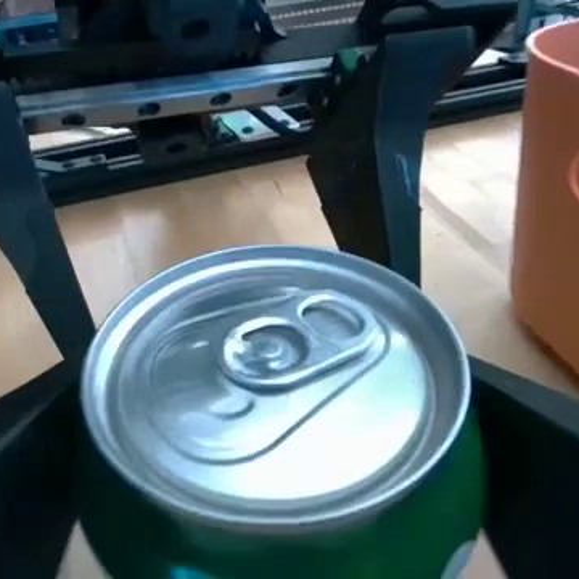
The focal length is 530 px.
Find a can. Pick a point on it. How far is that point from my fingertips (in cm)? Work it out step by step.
Where the fingertips would meet: pixel (271, 379), depth ≈ 10.9 cm
Can: pixel (283, 452), depth ≈ 7.2 cm
Ahead = object depth - fingertip depth = 7.2 - 10.9 = -3.7 cm
Right of the fingertips ≈ -0.2 cm
Down from the fingertips ≈ 0.4 cm
Total distance = sqrt(ahead^2 + right^2 + down^2) = sqrt((-3.7)^2 + (-0.2)^2 + 0.4^2) = 3.7 cm
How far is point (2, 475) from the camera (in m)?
0.067
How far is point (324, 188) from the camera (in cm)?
16.9
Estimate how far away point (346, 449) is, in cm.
7.2
